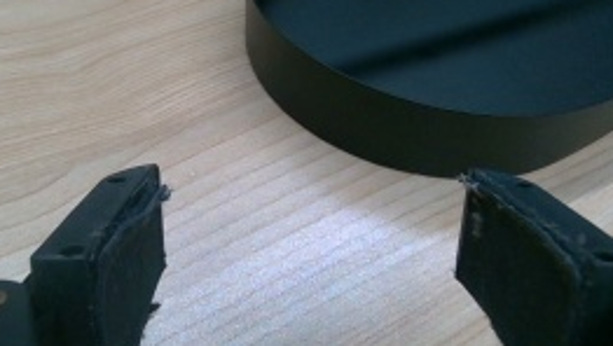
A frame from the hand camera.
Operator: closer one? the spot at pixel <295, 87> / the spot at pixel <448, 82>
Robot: Checking the spot at pixel <295, 87> against the spot at pixel <448, 82>, the one with less depth is the spot at pixel <295, 87>.
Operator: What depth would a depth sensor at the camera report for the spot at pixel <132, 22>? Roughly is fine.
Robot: From where the picture was taken, the spot at pixel <132, 22> is about 21 cm away.
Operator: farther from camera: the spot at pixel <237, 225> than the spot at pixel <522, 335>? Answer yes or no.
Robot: Yes.
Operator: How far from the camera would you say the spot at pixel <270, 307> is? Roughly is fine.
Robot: The scene depth at the spot at pixel <270, 307> is 14 cm.
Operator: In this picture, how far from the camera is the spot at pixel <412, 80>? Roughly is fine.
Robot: The distance between the lens and the spot at pixel <412, 80> is 20 cm.
